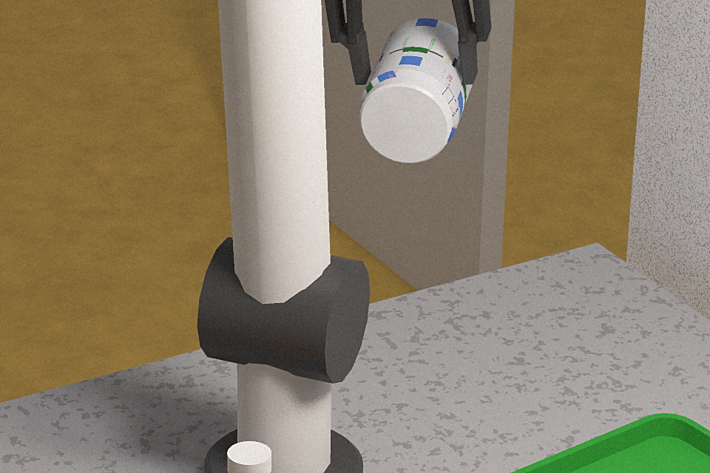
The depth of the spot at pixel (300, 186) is 1.8 metres.
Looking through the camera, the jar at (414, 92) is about 2.0 metres away.
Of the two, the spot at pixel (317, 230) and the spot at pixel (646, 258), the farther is the spot at pixel (646, 258).
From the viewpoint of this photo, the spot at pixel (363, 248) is 4.4 metres away.
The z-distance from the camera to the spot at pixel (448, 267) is 4.1 metres.
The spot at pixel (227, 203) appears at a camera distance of 4.6 metres.
